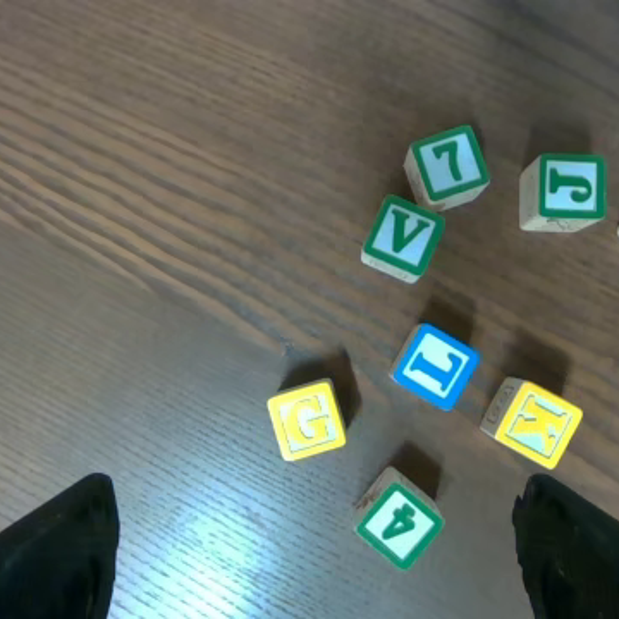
<question>To drag the cube @ (442, 164) away from the yellow block @ (305, 415), should I pull it rightward in the picture?</question>
<answer>Yes.</answer>
<question>Say the cube @ (442, 164) is blown leftward. Does it drift toward the edge or the middle of the image?</question>
<answer>The middle.</answer>
